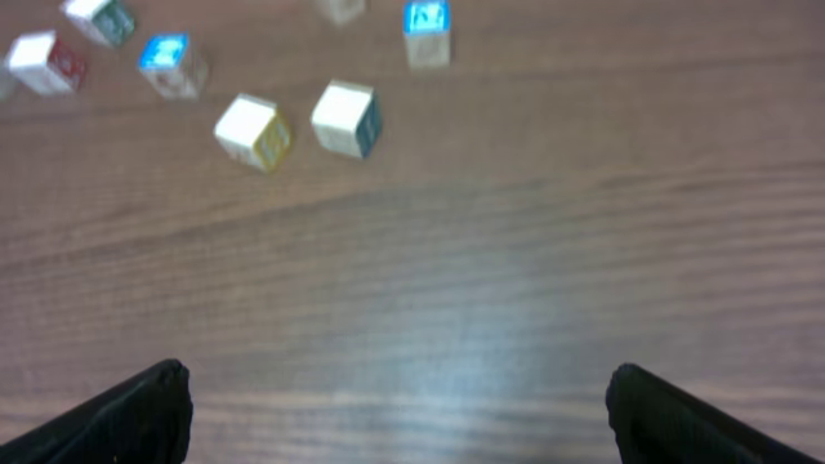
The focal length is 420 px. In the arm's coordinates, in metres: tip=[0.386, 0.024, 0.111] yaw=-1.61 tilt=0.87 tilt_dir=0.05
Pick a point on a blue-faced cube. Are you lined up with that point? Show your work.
Blue-faced cube: pixel (348, 114)
Where the gripper would land if lowered vertically: (433, 406)
Offset right in the picture ≈ -0.049 m
Offset up in the picture ≈ 0.164 m
Picture right, in the arm's axes = (cos(yaw), sin(yaw)) = (cos(-1.61), sin(-1.61)) = (-0.039, -0.999)
Picture up, in the arm's axes = (-sin(yaw), cos(yaw)) = (0.999, -0.039)
Move = offset right × picture right + offset up × picture up = -0.049 × (-0.039, -0.999) + 0.164 × (0.999, -0.039) = (0.166, 0.043) m
Goal = tip + move = (0.386, 0.024) + (0.166, 0.043) = (0.552, 0.067) m
Length of the move = √(0.166² + 0.043²) = 0.171 m
Lined up (within 0.02 m)? 0.171 ≥ 0.02, so no
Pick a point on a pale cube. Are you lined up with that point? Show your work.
Pale cube: pixel (422, 58)
Where the gripper would land if lowered vertically: (433, 406)
Offset right in the picture ≈ -0.005 m
Offset up in the picture ≈ 0.230 m
Picture right, in the arm's axes = (cos(yaw), sin(yaw)) = (cos(-1.61), sin(-1.61)) = (-0.039, -0.999)
Picture up, in the arm's axes = (-sin(yaw), cos(yaw)) = (0.999, -0.039)
Move = offset right × picture right + offset up × picture up = -0.005 × (-0.039, -0.999) + 0.230 × (0.999, -0.039) = (0.230, -0.004) m
Goal = tip + move = (0.386, 0.024) + (0.230, -0.004) = (0.616, 0.020) m
Length of the move = √(0.230² + (-0.004)²) = 0.230 m
Lined up (within 0.02 m)? 0.230 ≥ 0.02, so no
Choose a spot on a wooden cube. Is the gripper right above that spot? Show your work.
Wooden cube: pixel (253, 134)
Where the gripper would land if lowered vertically: (433, 406)
Offset right in the picture ≈ -0.108 m
Offset up in the picture ≈ 0.152 m
Picture right, in the arm's axes = (cos(yaw), sin(yaw)) = (cos(-1.61), sin(-1.61)) = (-0.039, -0.999)
Picture up, in the arm's axes = (-sin(yaw), cos(yaw)) = (0.999, -0.039)
Move = offset right × picture right + offset up × picture up = -0.108 × (-0.039, -0.999) + 0.152 × (0.999, -0.039) = (0.156, 0.102) m
Goal = tip + move = (0.386, 0.024) + (0.156, 0.102) = (0.542, 0.126) m
Length of the move = √(0.156² + 0.102²) = 0.186 m
Lined up (within 0.02 m)? 0.186 ≥ 0.02, so no
